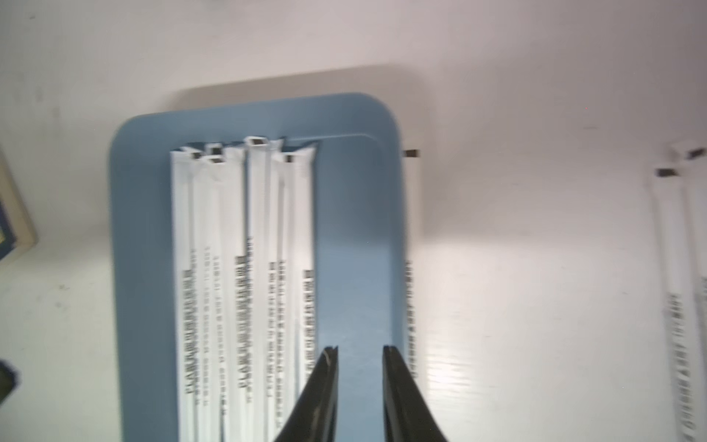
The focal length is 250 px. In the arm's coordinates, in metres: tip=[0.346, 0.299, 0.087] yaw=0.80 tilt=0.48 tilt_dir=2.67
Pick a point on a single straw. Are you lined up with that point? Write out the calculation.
Single straw: at (411, 306)
Spot straight below the gripper: (370, 299)
Offset right in the image ≈ 0.027 m
Offset up in the image ≈ -0.003 m
Image right, in the arm's axes = (cos(yaw), sin(yaw)) = (cos(0.80), sin(0.80)) = (0.697, 0.717)
Image up, in the arm's axes = (-sin(yaw), cos(yaw)) = (-0.717, 0.697)
Move = offset right · image right + offset up · image up = 0.027 · (0.697, 0.717) + (-0.003) · (-0.717, 0.697) = (0.021, 0.017) m
New position = tip + move = (0.346, 0.299) + (0.021, 0.017) = (0.367, 0.316) m
Distance to move = √(0.021² + 0.017²) = 0.027 m
Lined up (within 0.02 m)? 0.027 ≥ 0.02, so no
